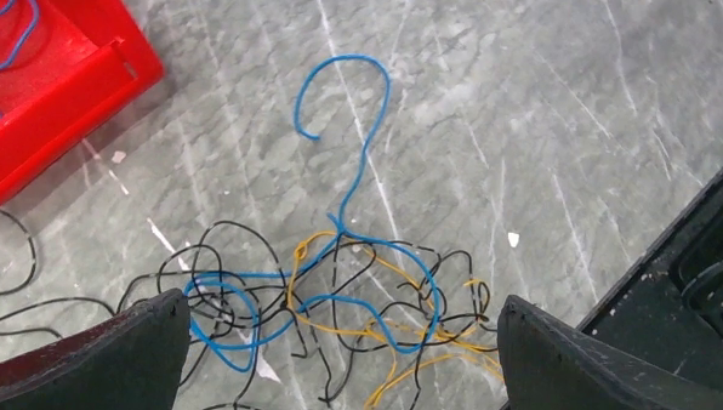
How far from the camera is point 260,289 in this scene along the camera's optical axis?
288 millimetres

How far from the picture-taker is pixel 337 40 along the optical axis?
1.125ft

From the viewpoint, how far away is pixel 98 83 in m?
0.256

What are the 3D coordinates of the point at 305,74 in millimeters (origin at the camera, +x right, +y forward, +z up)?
(-35, 331, 80)

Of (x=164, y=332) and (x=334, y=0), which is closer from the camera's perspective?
(x=164, y=332)

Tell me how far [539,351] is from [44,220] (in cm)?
26.0

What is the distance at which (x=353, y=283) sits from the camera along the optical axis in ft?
1.008

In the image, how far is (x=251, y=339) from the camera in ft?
0.932

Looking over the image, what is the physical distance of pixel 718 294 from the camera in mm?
365

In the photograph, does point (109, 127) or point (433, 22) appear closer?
point (109, 127)

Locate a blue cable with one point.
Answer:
[359,183]

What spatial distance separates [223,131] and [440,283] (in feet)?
0.520

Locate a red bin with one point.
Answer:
(60,117)

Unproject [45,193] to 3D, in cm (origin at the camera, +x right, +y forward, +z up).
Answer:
(-16.5, 27.4, 0.6)

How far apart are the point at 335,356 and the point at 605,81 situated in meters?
0.286

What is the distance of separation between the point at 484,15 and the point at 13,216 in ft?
1.052

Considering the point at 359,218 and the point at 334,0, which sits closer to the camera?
the point at 359,218

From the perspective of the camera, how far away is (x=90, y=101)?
257mm

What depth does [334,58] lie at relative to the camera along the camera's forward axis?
1.111 feet
